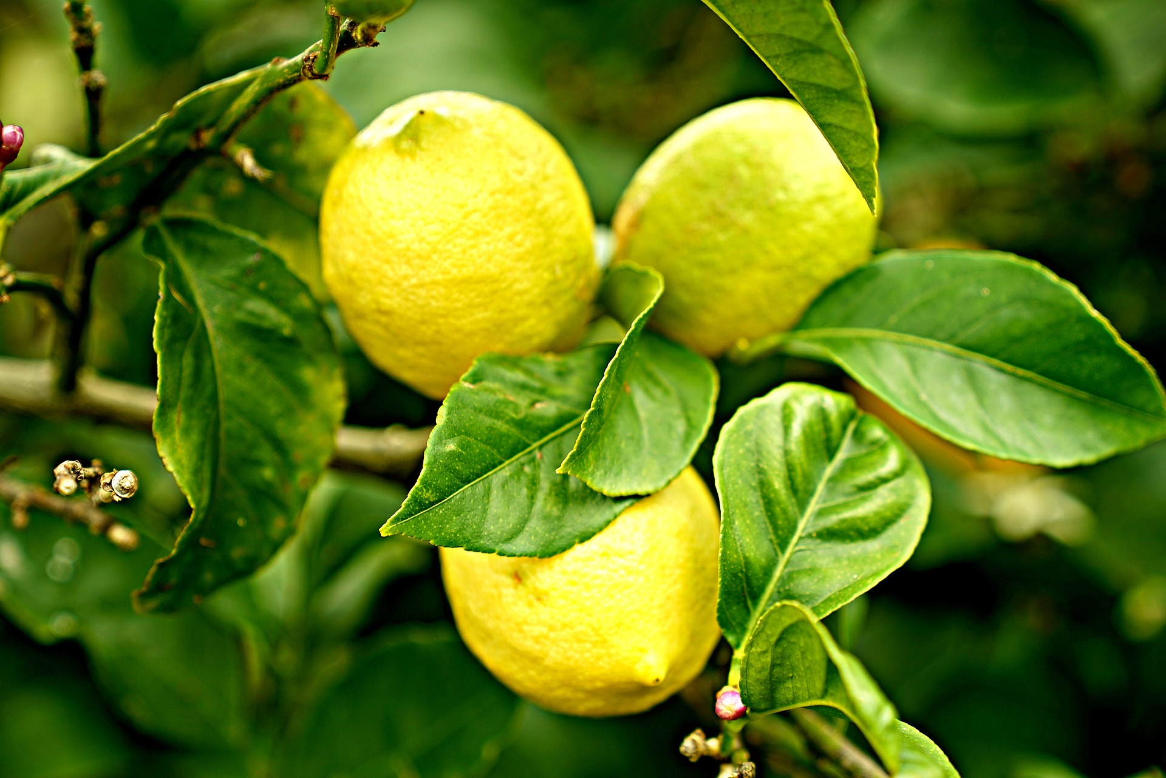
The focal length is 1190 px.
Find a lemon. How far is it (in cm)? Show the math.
Pixel: (457, 239)
Opposite edges: (434, 92), (469, 365)
Apparent size = sqrt((469 - 434)^2 + (365 - 92)^2) = 275 px
Actual size ≈ 6.0 cm
Depth = focal length * actual size / apparent size = 1190 * 6.0 / 275 = 26.0 cm
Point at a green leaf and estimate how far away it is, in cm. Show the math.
Pixel: (237, 401)
Opposite edges: (230, 579), (237, 233)
Apparent size = sqrt((237 - 230)^2 + (579 - 233)^2) = 346 px
Actual size ≈ 7.8 cm
Depth = focal length * actual size / apparent size = 1190 * 7.8 / 346 = 26.8 cm
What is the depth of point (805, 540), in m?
0.256
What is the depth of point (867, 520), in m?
0.256
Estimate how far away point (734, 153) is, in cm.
28.8
